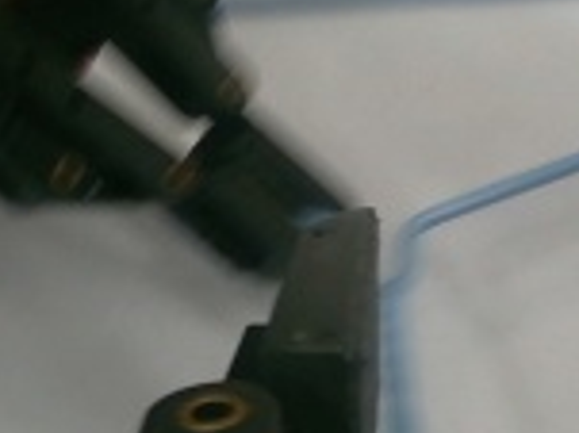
<question>Report the depth value at pixel 573,385.</question>
<answer>178 millimeters or so.</answer>
<question>For my depth test, please say which of pixel 243,419 and pixel 78,197 is the farther object.</question>
<answer>That's pixel 78,197.</answer>
<question>How far away from the viewer does pixel 197,404 sit?</question>
<answer>About 70 millimeters from the camera.</answer>
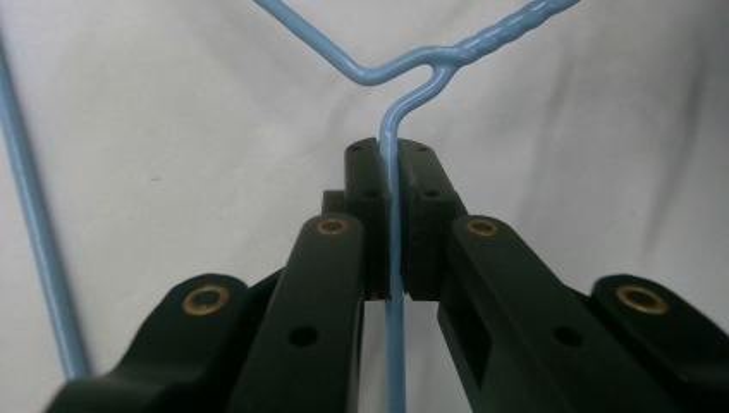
<question>Report the depth value at pixel 117,334.</question>
<answer>102 millimeters or so.</answer>
<question>How far away from the viewer does pixel 274,264 sit?</question>
<answer>About 109 millimeters from the camera.</answer>
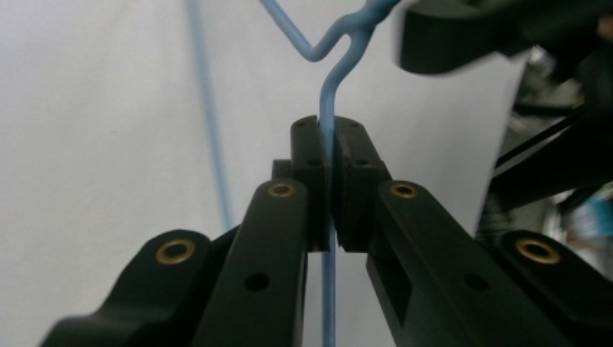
<question>Report the depth value at pixel 289,123.</question>
<answer>225 millimeters or so.</answer>
<question>How far away from the viewer does pixel 430,295 sit?</question>
<answer>About 54 millimeters from the camera.</answer>
